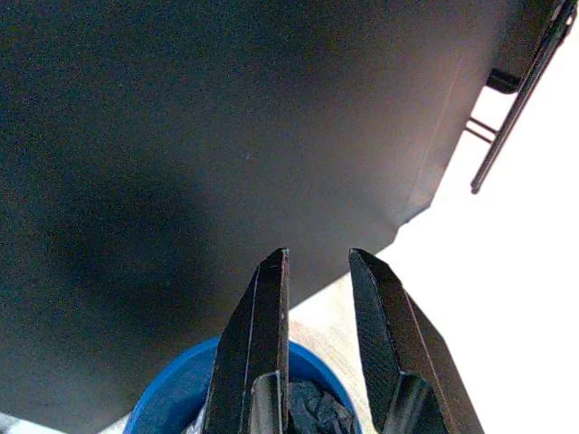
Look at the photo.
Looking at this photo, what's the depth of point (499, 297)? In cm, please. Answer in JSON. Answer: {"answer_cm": 87}
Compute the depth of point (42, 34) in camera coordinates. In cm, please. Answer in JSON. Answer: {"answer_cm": 24}
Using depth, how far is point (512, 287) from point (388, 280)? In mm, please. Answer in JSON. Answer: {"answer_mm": 969}
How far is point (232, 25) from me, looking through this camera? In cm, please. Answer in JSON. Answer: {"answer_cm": 32}
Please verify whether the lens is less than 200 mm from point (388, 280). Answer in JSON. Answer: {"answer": true}
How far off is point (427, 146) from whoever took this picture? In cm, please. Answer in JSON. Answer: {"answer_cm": 74}
